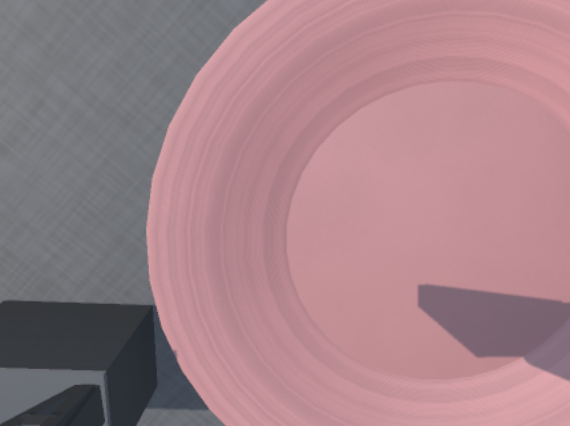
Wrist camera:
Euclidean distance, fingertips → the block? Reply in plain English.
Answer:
The gap from the gripper tips to the block is around 120 millimetres.
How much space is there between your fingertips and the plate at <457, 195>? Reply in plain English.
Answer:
The gap between the jaw tips and the plate is about 107 millimetres.
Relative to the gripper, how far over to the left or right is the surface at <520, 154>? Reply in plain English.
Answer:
Laterally, the surface at <520, 154> lies away from the gripper tips by 63 millimetres right.
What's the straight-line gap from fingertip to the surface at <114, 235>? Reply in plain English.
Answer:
The straight-line distance between the gripper tips and the surface at <114, 235> is 135 millimetres.
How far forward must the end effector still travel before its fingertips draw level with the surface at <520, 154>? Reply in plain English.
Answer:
The approach-axis offset between the TCP and the surface at <520, 154> is 98 millimetres.
